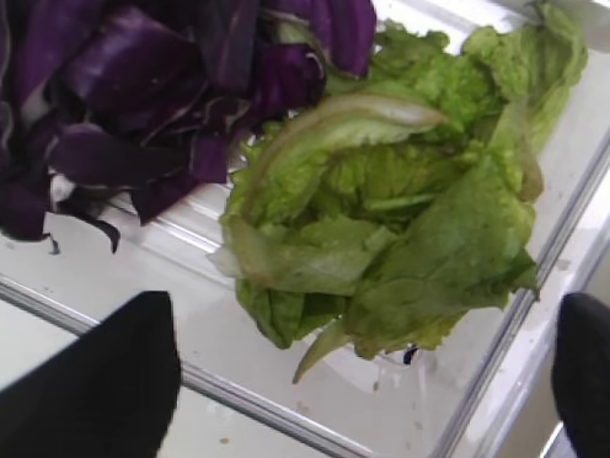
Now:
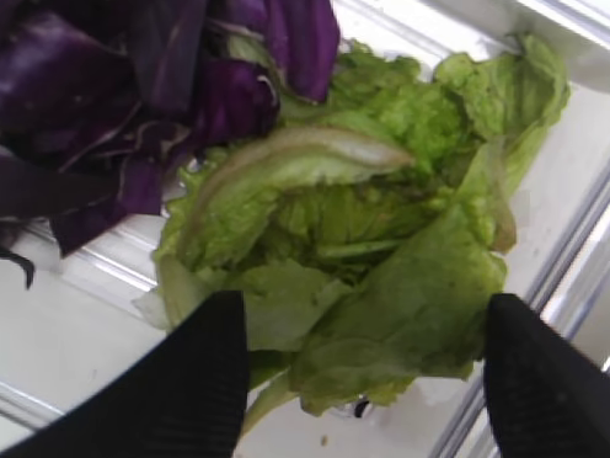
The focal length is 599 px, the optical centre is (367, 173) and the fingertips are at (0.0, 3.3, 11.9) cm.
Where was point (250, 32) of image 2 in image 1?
[297, 18]
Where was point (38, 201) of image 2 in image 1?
[123, 171]
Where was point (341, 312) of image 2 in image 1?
[388, 258]
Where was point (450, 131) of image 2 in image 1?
[480, 97]
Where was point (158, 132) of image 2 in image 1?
[222, 108]
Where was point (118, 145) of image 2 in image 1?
[189, 122]
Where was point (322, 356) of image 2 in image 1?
[373, 298]
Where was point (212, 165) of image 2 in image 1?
[268, 138]
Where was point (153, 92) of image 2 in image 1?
[218, 72]
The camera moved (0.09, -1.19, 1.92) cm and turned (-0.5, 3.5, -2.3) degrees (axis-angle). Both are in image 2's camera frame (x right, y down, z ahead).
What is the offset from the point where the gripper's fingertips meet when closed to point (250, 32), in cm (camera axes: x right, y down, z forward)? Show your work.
Match in image 1: (297, 18)
Lens distortion: small
With the camera's turn undone = (297, 18) rotated by (0.5, -3.5, 2.3) degrees = (266, 8)
Disparity in y = 8 − 32 = -24 px
Pixels from centre = 8 − 173 = -165 px
Depth = (focal length × move down − pixels from centre × move ahead) ÷ disparity = (599 × (-1.19) − (-165) × 1.92) ÷ (-24) = (-712.81 − (-316.8)) ÷ (-24) = -396.01 ÷ (-24) = 16.5 cm
Right of the camera = (x − centre x) × depth ÷ focal length = (250 − 367) × 16.5 ÷ 599 = -3.2 cm
Down from the camera = (y − centre y) × depth ÷ focal length = (32 − 173) × 16.5 ÷ 599 = -3.9 cm
Offset = (right, down, depth) − fingertips = (-3.2, -3.9, 16.5) − (0.0, 3.3, 11.9) = (-3.2, -7.2, 4.6) cm
Between the fingers? no
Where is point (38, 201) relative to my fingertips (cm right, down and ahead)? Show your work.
Match in image 1: (123, 171)
Lens distortion: small
With the camera's turn undone = (123, 171) rotated by (0.5, -3.5, 2.3) degrees = (80, 155)
Disparity in y = 155 − 201 = -46 px
Pixels from centre = 155 − 173 = -18 px
Depth = (focal length × move down − pixels from centre × move ahead) ÷ disparity = (599 × (-1.19) − (-18) × 1.92) ÷ (-46) = (-712.81 − (-34.56)) ÷ (-46) = -678.25 ÷ (-46) = 14.7 cm
Right of the camera = (x − centre x) × depth ÷ focal length = (38 − 367) × 14.7 ÷ 599 = -8.1 cm
Down from the camera = (y − centre y) × depth ÷ focal length = (201 − 173) × 14.7 ÷ 599 = 0.7 cm
Offset = (right, down, depth) − fingertips = (-8.1, 0.7, 14.7) − (0.0, 3.3, 11.9) = (-8.1, -2.6, 2.8) cm
Between the fingers? no
